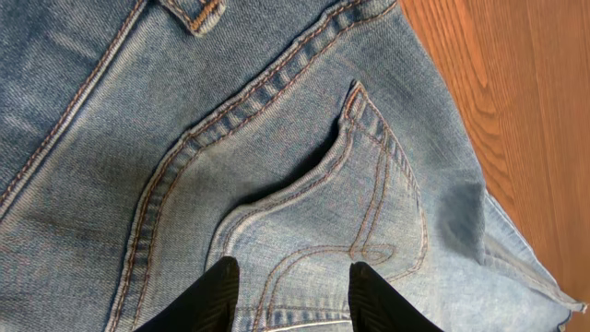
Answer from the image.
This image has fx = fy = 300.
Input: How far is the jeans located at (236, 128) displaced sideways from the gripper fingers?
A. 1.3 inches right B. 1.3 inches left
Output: B
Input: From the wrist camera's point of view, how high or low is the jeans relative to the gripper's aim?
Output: 0.7 inches up
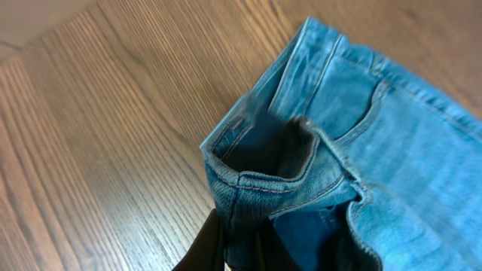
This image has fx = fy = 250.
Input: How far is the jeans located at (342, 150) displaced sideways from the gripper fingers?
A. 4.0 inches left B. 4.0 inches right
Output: B
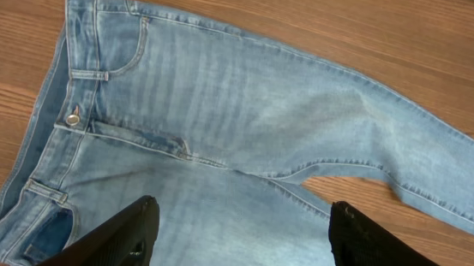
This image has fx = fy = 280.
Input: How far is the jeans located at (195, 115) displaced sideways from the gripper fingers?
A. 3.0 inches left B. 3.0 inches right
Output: A
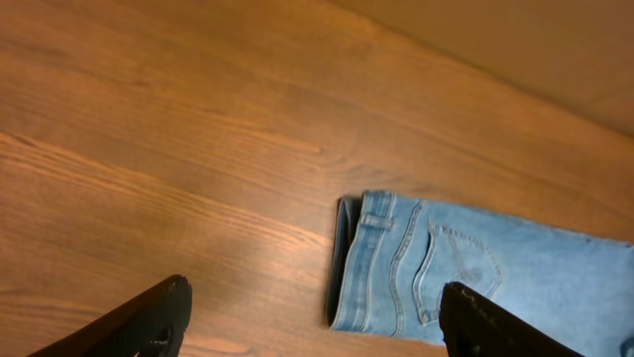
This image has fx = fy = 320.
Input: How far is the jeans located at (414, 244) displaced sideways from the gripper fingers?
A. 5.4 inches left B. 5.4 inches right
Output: B
